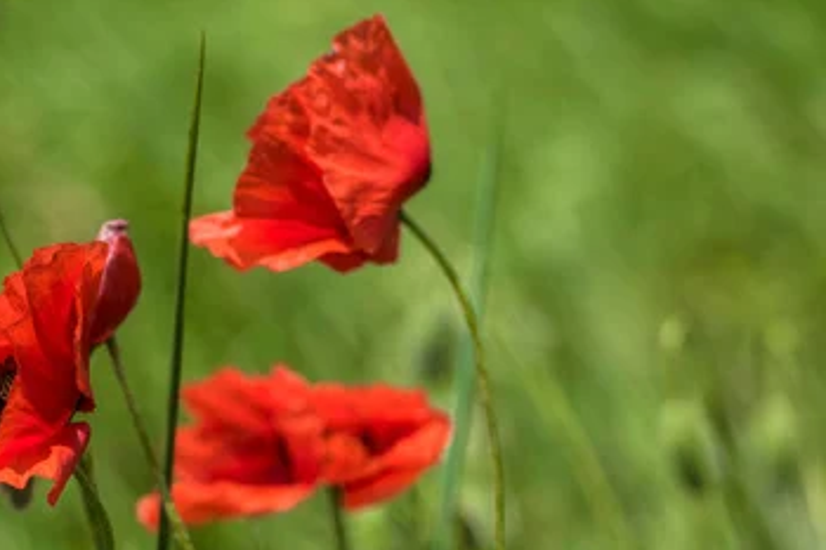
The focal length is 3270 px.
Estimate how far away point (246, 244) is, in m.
0.65
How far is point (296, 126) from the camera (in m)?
0.65
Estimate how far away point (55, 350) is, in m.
0.61
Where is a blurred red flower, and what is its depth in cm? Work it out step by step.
Location: (296, 444)
Edges: (140, 501), (449, 426)
Size in pixels = √((449 - 140)² + (501 - 426)²) = 318 px
Real size ≈ 7.2 cm
Depth = focal length · real size / size in pixels = 3270 · 7.2 / 318 = 74.0 cm
